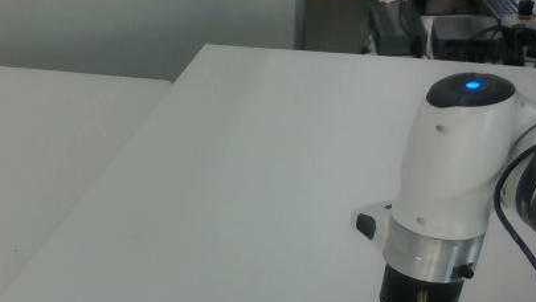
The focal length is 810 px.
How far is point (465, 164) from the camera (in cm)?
68.8
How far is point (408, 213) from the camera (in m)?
0.741
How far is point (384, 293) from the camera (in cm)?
80.8
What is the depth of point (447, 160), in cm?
69.1
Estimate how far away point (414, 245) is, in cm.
74.3
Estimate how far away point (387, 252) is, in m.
0.780
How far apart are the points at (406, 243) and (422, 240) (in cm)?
1.7
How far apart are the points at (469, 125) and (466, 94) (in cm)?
2.9
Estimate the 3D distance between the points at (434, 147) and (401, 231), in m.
0.091
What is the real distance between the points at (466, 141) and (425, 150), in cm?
3.6
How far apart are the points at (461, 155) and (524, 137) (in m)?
0.078
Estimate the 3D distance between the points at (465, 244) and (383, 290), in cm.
10.5
